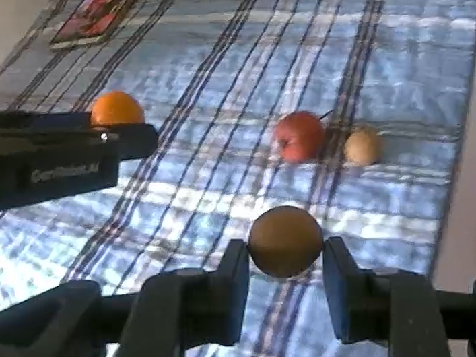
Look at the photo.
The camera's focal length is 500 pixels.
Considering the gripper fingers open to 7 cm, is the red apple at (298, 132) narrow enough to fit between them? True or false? True.
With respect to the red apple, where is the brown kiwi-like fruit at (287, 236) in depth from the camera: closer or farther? Closer.
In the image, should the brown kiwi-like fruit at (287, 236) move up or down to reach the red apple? Up.
